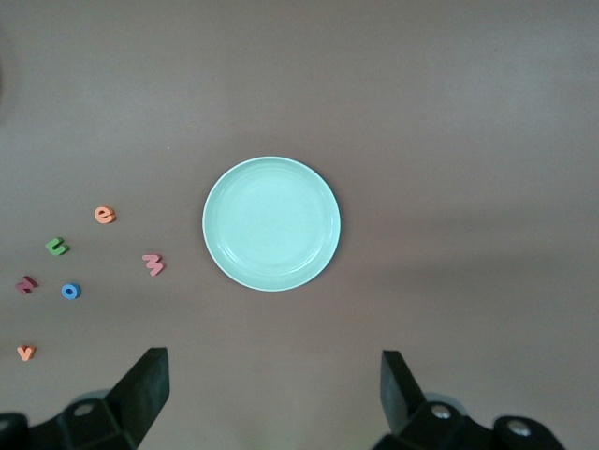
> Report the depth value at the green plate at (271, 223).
54.4 cm
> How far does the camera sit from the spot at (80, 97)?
51.3 cm
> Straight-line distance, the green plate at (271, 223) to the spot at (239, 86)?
20.0 cm
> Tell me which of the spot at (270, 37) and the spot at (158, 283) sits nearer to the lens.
the spot at (270, 37)
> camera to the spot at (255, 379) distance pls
60.3 cm
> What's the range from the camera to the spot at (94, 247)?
55.9 cm
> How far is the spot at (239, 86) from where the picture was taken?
50.8 cm
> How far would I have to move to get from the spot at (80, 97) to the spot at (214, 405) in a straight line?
52.8 cm
